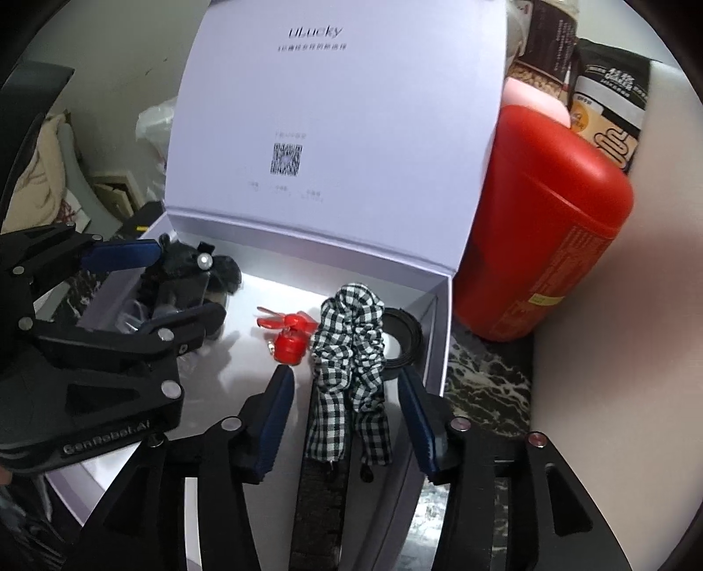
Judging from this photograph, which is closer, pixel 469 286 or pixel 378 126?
pixel 378 126

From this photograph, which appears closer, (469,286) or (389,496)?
(389,496)

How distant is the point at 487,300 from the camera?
0.524ft

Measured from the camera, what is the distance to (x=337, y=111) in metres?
0.123

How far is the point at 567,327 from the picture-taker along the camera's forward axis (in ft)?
0.467

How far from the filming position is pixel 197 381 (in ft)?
0.519

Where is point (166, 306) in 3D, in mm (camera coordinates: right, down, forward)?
(-122, 5, 154)

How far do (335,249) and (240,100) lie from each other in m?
0.120

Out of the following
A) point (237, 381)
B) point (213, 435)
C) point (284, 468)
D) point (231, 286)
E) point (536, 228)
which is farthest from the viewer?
point (231, 286)

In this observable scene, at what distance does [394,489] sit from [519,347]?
151mm

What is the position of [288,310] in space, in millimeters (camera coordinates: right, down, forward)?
(-42, 8, 193)

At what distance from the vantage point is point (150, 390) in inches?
2.58

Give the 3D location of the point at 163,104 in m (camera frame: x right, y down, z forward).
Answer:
(-0.157, -0.167, 0.145)

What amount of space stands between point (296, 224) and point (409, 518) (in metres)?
0.163

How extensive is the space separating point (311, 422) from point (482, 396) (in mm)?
119

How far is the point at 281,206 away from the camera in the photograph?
0.154m

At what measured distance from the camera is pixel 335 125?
0.127m

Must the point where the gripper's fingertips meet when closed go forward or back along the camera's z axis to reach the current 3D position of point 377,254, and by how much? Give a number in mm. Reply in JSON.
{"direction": "forward", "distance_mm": 24}

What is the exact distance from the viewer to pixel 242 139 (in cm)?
14.1

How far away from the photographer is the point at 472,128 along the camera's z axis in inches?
4.31

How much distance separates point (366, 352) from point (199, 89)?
0.698 ft

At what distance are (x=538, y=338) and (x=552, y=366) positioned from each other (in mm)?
37

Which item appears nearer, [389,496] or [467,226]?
[389,496]

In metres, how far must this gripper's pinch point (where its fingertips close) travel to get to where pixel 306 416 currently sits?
0.048

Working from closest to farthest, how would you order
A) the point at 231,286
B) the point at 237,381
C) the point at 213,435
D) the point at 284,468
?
1. the point at 213,435
2. the point at 284,468
3. the point at 237,381
4. the point at 231,286

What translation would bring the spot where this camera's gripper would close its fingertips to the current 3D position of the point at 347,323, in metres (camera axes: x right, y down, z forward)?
(-0.001, -0.025, 0.003)

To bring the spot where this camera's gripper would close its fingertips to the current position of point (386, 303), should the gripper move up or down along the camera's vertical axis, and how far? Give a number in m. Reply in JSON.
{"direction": "up", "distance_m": 0.034}
